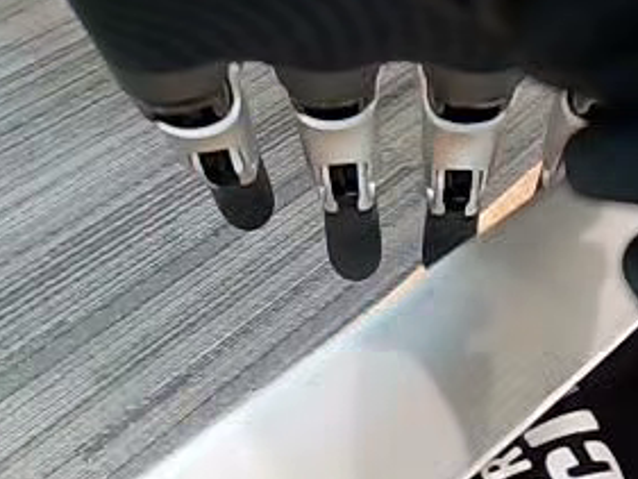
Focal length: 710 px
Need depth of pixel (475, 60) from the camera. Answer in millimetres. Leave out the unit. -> 80
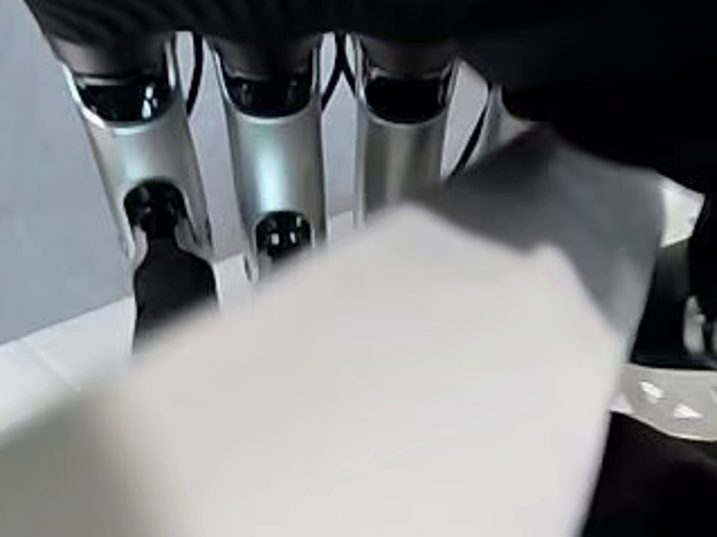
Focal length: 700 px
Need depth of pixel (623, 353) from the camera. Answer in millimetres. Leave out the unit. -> 101
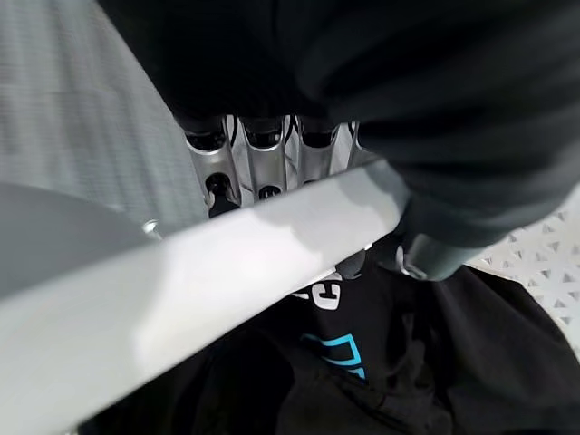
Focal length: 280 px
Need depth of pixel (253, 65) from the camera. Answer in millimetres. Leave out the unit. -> 61
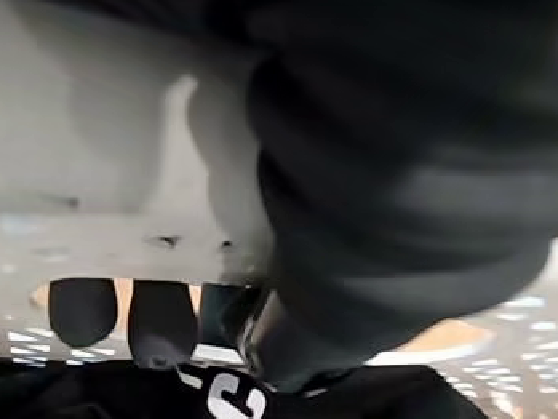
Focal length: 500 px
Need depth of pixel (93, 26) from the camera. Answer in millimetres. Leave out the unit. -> 65
